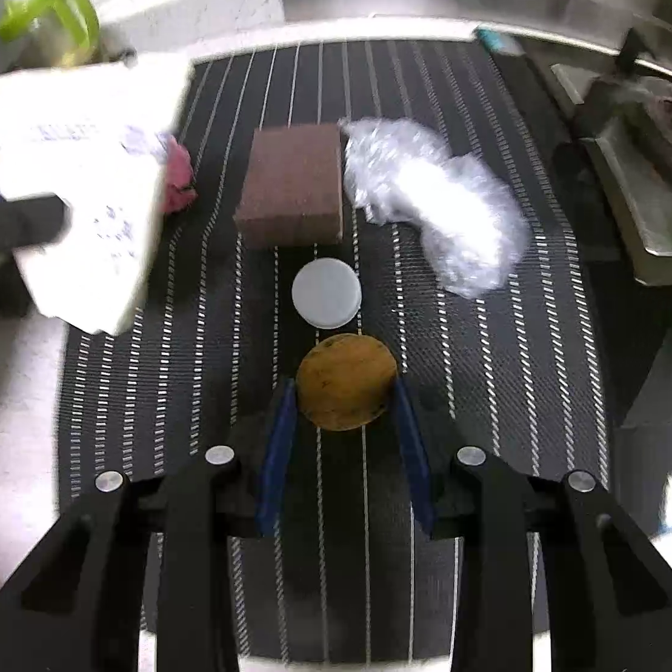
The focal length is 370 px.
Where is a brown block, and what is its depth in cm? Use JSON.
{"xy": [293, 186], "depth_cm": 17.4}
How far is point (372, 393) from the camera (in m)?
0.12
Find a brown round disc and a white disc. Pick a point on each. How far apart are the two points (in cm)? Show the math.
Brown round disc: at (346, 382), depth ≈ 11.6 cm
White disc: at (326, 293), depth ≈ 17.0 cm
Gap in the image plane ≈ 2.9 cm
Depth gap = 17.0 - 11.6 = 5.4 cm
Distance = √(gap in the image plane² + depth gap²) = √(2.9² + 5.4²) = 6.1 cm
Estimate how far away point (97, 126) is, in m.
0.09
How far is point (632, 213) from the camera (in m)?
0.18
